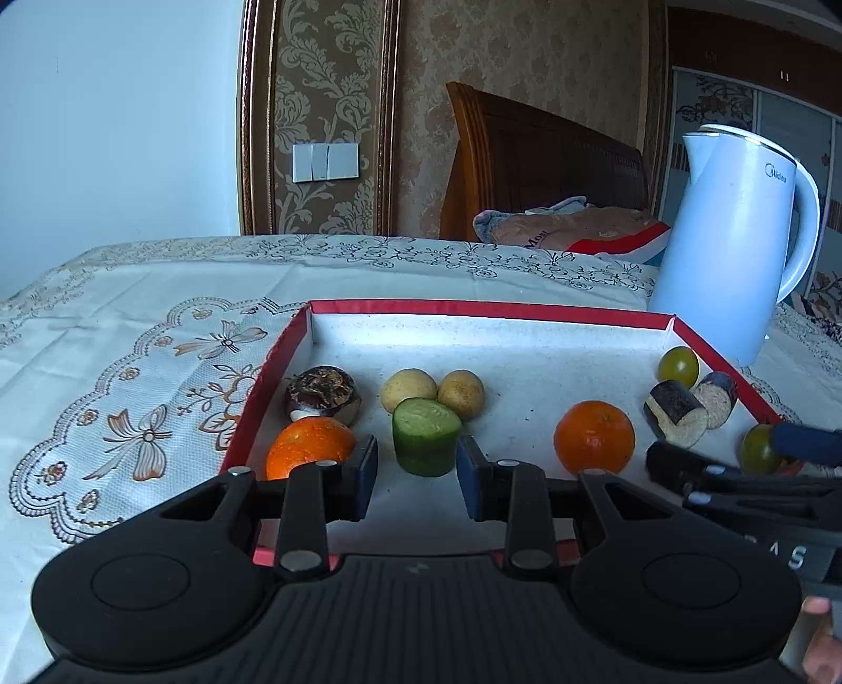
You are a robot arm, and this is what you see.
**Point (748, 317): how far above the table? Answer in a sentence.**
Measured up from the table, point (748, 317) is at 51 millimetres.

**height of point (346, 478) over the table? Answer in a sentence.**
Point (346, 478) is 65 millimetres above the table.

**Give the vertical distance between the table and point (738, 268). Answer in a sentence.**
Relative to the table, the height of point (738, 268) is 95 millimetres.

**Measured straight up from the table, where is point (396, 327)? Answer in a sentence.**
Relative to the table, the height of point (396, 327) is 17 millimetres.

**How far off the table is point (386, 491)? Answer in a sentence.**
Relative to the table, the height of point (386, 491) is 0 millimetres.

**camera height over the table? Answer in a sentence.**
The camera is 153 millimetres above the table.

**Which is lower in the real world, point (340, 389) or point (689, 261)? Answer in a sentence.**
Of point (340, 389) and point (689, 261), point (340, 389) is lower.

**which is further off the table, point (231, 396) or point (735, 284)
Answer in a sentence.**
The one that's higher is point (735, 284).

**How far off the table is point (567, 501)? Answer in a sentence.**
Point (567, 501) is 74 millimetres above the table.

